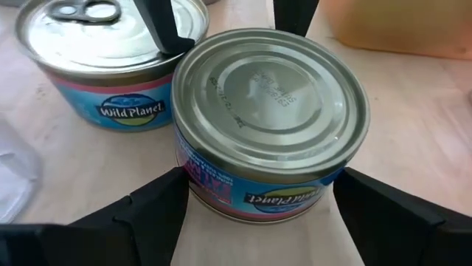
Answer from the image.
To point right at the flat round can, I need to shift 0.1 cm to the right and 2.9 cm up.
